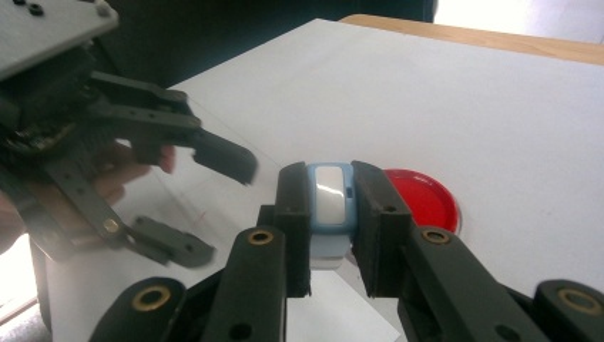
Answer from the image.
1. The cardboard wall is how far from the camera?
I can't answer that: there isn't a cardboard wall in the photo.
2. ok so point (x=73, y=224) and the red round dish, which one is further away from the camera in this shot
The red round dish.
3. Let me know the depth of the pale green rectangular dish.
I can't spot any pale green rectangular dish.
